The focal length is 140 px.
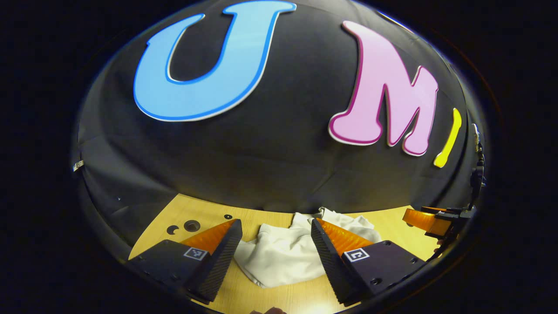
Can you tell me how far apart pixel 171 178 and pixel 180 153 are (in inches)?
5.45

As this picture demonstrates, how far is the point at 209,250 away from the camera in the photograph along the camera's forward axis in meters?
0.075

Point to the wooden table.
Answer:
(279,297)

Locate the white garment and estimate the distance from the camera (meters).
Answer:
(283, 255), 0.289 meters

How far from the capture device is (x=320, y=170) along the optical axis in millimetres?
289

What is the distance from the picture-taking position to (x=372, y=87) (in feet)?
0.552

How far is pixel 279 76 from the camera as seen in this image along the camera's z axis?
0.599 ft

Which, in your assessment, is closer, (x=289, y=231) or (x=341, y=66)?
(x=341, y=66)

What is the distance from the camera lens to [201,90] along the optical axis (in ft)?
0.609

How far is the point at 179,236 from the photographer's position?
0.284 m

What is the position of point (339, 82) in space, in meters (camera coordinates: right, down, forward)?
(0.099, -0.146, 0.179)

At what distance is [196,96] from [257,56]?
12.9cm

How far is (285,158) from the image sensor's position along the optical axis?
27.4 centimetres

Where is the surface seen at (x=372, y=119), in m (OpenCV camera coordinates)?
(0.171, -0.085, 0.204)

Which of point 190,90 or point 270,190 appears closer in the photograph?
point 190,90

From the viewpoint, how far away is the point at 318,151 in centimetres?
25.9

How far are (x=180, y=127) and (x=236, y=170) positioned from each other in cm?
16.6

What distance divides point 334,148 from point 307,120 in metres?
0.082
